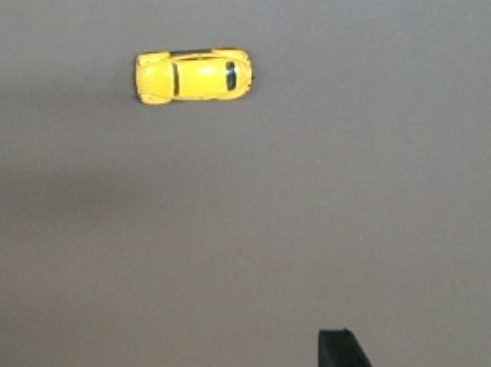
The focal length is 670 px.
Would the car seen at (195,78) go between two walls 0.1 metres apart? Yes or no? Yes
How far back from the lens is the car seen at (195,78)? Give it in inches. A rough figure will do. 23 inches
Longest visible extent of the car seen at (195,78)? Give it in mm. 104 millimetres
